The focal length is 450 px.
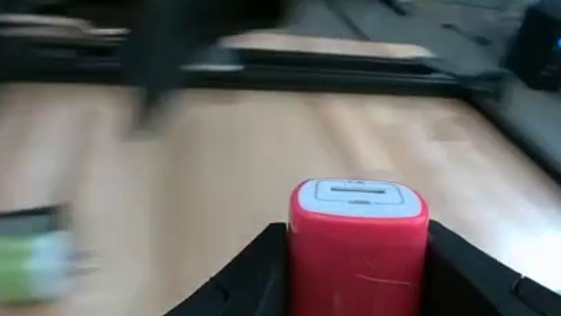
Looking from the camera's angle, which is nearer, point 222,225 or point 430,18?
point 222,225

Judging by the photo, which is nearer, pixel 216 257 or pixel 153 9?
pixel 153 9

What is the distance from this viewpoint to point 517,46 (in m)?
3.16

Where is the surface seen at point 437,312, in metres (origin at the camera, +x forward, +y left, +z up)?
(0.083, -0.030, -0.030)

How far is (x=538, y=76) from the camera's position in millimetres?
2989

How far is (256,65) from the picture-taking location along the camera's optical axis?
502mm

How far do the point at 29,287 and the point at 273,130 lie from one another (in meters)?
0.25

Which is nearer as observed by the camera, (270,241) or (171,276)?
(270,241)

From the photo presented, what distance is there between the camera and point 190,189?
33.8 centimetres

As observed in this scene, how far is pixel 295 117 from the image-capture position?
1.495ft

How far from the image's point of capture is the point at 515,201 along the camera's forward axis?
0.38m

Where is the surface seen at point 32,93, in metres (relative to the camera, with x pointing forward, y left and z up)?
(0.427, 0.223, 0.058)

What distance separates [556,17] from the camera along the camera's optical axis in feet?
9.37

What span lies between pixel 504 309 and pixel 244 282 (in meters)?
0.04

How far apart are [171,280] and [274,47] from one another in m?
0.38

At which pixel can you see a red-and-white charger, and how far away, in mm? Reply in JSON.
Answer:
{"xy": [356, 280], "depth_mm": 89}

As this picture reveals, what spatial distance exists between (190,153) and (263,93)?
0.14m

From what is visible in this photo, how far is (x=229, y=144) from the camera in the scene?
39.4cm
